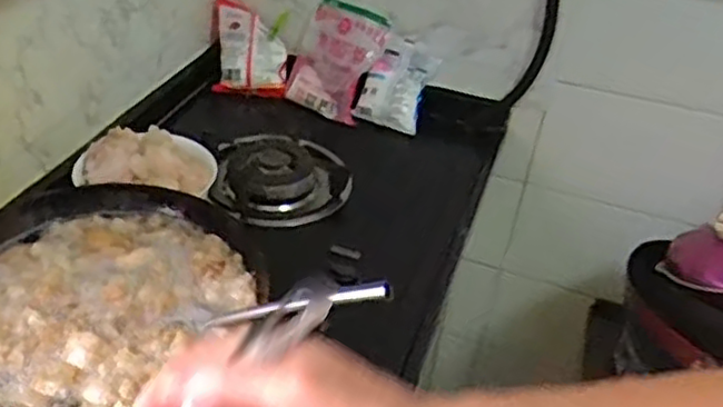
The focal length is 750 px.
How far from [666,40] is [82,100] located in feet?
3.14

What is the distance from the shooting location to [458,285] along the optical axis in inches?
66.89

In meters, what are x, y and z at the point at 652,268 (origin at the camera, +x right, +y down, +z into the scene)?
(0.455, 0.102, 1.240)

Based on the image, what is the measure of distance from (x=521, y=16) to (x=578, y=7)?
95 mm

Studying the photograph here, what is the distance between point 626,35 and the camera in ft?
4.29

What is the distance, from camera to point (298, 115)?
1.47 metres

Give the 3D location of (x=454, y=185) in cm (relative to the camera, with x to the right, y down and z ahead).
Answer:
(18.5, -3.8, 154.1)

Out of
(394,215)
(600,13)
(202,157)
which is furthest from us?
(394,215)

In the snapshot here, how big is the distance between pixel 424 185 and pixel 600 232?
14.33 inches

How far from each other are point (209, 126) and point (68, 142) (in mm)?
455

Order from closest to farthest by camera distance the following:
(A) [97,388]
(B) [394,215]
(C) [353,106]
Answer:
(A) [97,388], (C) [353,106], (B) [394,215]

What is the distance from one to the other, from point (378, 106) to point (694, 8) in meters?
0.54

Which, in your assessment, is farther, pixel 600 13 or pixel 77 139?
pixel 600 13

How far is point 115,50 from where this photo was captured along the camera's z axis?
118.2cm

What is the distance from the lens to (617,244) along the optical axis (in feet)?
5.17

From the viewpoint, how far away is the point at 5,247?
789 millimetres

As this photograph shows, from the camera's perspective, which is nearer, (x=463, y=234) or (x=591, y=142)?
(x=591, y=142)

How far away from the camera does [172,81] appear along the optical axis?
1.48 metres

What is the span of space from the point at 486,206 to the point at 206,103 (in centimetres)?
61.5

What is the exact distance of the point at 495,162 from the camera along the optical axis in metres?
1.53

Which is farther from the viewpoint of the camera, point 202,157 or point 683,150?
point 683,150

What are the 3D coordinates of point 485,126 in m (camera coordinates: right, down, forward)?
(0.239, -0.151, 1.486)

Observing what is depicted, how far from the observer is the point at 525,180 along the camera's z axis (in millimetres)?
1540
